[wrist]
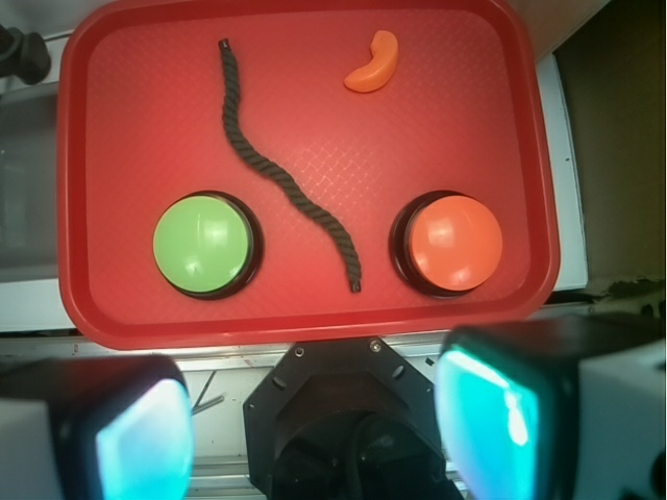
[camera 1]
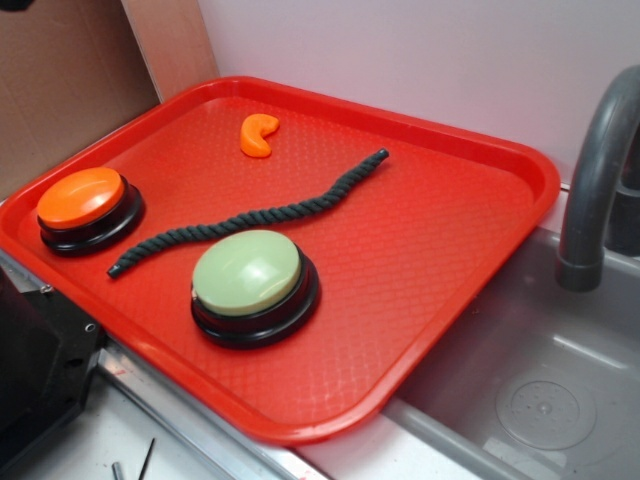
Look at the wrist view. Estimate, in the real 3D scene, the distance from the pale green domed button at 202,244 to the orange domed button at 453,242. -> 7.2 inches
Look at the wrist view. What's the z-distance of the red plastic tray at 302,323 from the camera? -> 10.9 inches
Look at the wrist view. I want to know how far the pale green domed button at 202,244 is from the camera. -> 9.8 inches
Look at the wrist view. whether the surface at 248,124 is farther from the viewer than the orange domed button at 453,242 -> yes
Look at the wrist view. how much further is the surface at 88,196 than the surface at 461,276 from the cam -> 1.5 inches
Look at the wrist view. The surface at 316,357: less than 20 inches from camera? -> yes
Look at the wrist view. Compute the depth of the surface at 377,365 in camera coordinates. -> 10.8 inches
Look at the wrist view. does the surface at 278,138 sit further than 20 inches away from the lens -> no
